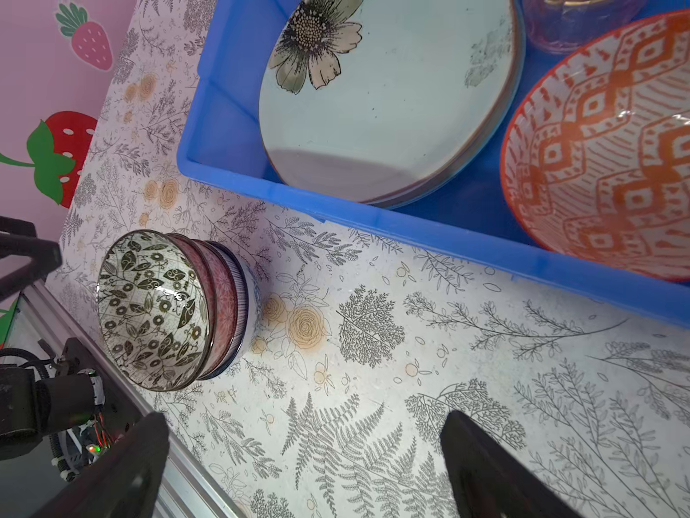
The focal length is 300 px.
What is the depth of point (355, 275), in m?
0.27
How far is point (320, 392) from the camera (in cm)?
26.9
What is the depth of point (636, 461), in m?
0.17
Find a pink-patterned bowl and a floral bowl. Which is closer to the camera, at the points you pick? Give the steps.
Pink-patterned bowl: at (619, 163), depth ≈ 17.7 cm
Floral bowl: at (152, 301), depth ≈ 27.8 cm
Depths: 17.7 < 27.8
Answer: pink-patterned bowl
